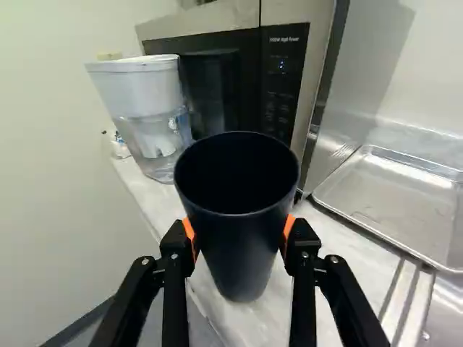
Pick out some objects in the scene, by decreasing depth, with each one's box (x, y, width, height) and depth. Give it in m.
1. metal baking tray: [313, 145, 150, 128]; 0.344 m
2. stainless steel microwave: [136, 0, 213, 189]; 0.218 m

